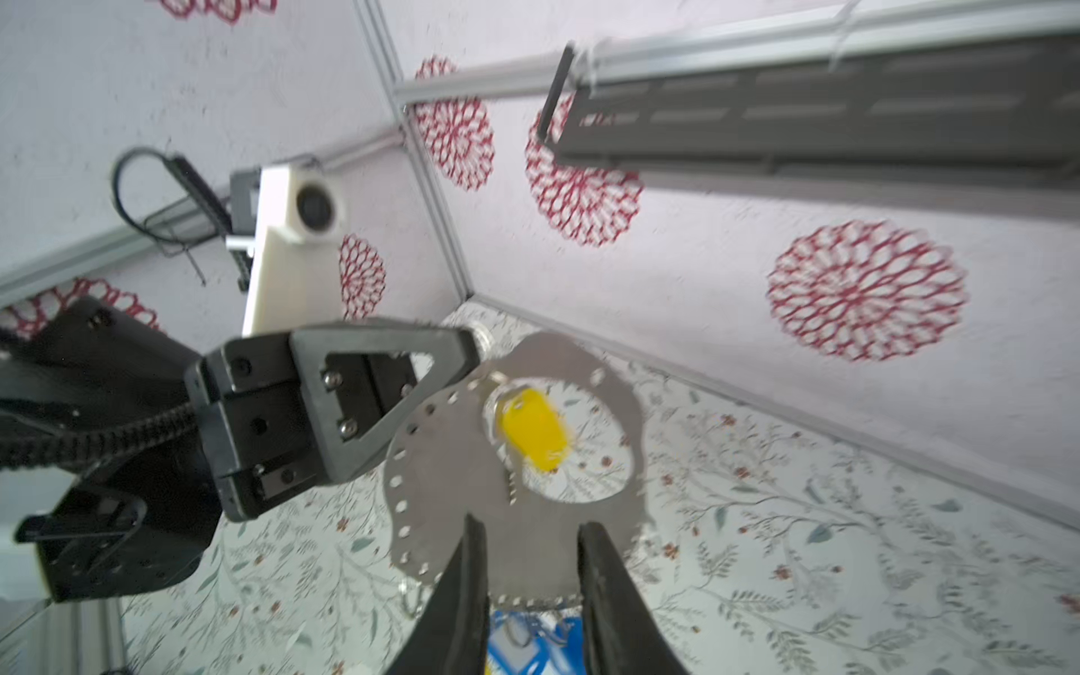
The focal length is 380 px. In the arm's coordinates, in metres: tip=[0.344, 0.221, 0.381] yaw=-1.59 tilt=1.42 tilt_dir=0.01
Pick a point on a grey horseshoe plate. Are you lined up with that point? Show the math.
Grey horseshoe plate: at (436, 460)
Spot straight below the gripper: (556, 602)
Error right in the image ~ -0.038 m
Error up in the image ~ 0.038 m
Image right, in the arm's axes = (cos(yaw), sin(yaw)) = (cos(-1.59), sin(-1.59)) = (-0.019, -1.000)
Image up, in the arm's axes = (-sin(yaw), cos(yaw)) = (1.000, -0.019)
Move = error right * image right + error up * image up = -0.038 * (-0.019, -1.000) + 0.038 * (1.000, -0.019) = (0.039, 0.037) m
Target = tip + move = (0.344, 0.221) + (0.039, 0.037) = (0.383, 0.258) m
Length of the move = sqrt(0.039**2 + 0.037**2) = 0.054 m
Lined up (within 0.02 m)? 0.054 >= 0.02, so no
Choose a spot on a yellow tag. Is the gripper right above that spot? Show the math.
Yellow tag: at (530, 423)
Spot straight below the gripper: (556, 602)
Error right in the image ~ -0.005 m
Error up in the image ~ 0.057 m
Image right, in the arm's axes = (cos(yaw), sin(yaw)) = (cos(-1.59), sin(-1.59)) = (-0.019, -1.000)
Image up, in the arm's axes = (-sin(yaw), cos(yaw)) = (1.000, -0.019)
Move = error right * image right + error up * image up = -0.005 * (-0.019, -1.000) + 0.057 * (1.000, -0.019) = (0.057, 0.004) m
Target = tip + move = (0.344, 0.221) + (0.057, 0.004) = (0.401, 0.225) m
Length of the move = sqrt(0.057**2 + 0.004**2) = 0.057 m
Lined up (within 0.02 m)? 0.057 >= 0.02, so no
